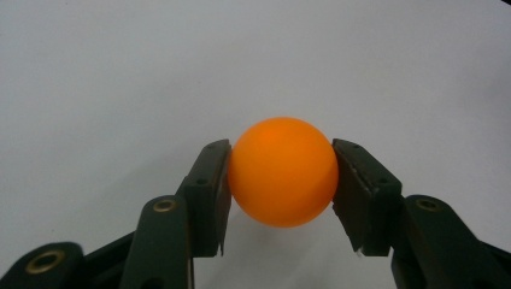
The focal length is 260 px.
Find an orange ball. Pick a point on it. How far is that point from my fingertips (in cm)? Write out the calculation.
Where the fingertips would meet: pixel (279, 159), depth ≈ 11.2 cm
Orange ball: pixel (282, 172), depth ≈ 6.9 cm
Ahead = object depth − fingertip depth = 6.9 − 11.2 = -4.3 cm
Right of the fingertips ≈ -0.3 cm
Down from the fingertips ≈ 0.1 cm
Total distance = √(ahead² + right² + down²) = √((-4.3)² + (-0.3)² + 0.1²) = 4.3 cm
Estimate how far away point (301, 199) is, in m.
0.071
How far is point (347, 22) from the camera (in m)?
0.248
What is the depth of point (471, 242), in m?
0.052
